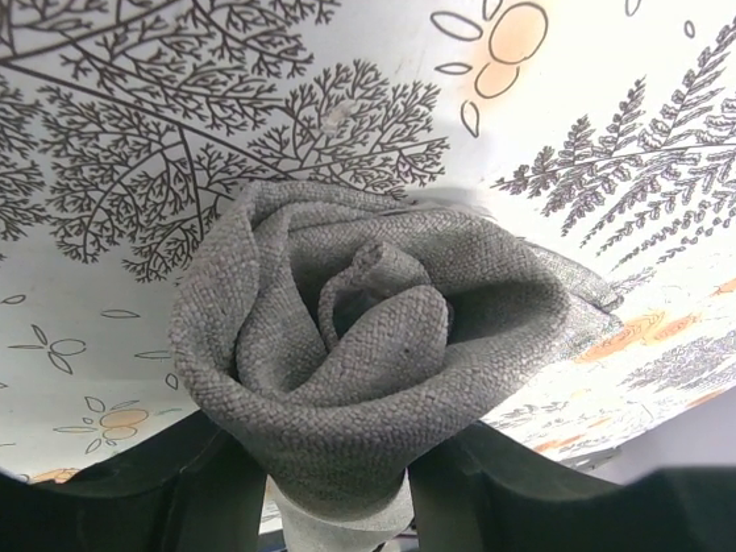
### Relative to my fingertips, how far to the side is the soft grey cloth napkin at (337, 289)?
1 mm right

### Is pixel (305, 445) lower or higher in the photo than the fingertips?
lower

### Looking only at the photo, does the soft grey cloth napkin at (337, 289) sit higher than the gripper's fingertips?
yes

